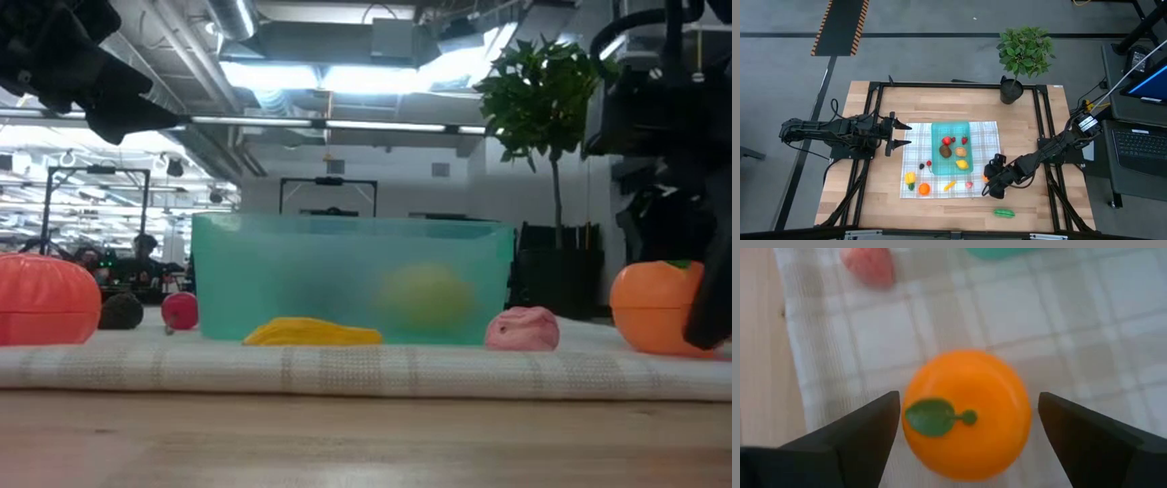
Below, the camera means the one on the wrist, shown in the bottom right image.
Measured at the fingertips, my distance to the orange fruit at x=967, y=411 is 39 millimetres.
